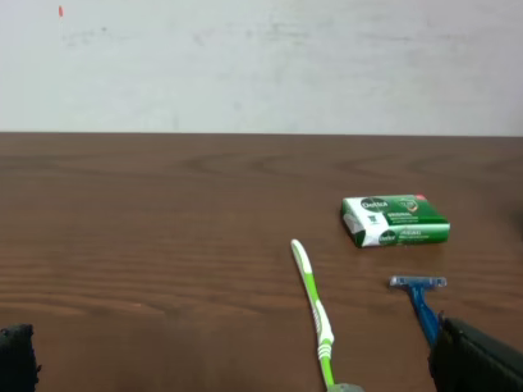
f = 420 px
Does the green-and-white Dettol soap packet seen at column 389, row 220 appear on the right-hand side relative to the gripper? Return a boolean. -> true
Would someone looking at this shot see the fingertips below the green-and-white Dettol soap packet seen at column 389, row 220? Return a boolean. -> true
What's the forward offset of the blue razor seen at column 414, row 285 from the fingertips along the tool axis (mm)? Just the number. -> 202
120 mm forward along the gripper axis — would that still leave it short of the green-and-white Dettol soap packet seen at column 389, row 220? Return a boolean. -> true
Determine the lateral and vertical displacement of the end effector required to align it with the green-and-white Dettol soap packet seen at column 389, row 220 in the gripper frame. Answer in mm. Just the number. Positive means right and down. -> [151, 117]
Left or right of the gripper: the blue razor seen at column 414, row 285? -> right
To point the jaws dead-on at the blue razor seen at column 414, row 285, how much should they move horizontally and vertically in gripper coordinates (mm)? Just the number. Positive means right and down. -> [155, 143]
